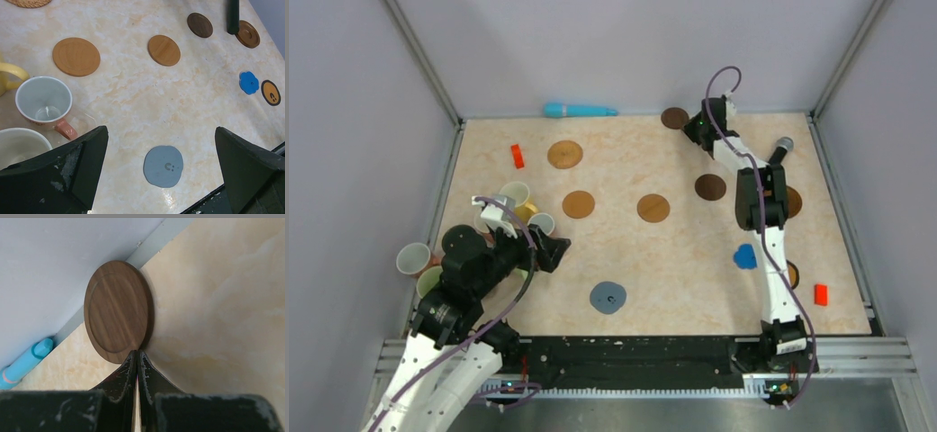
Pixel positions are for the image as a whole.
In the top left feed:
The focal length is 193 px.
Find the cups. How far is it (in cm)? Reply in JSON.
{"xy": [44, 100], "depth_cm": 32.1}
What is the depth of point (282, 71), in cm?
68.5
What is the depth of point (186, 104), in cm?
46.5
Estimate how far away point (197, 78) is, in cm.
50.7
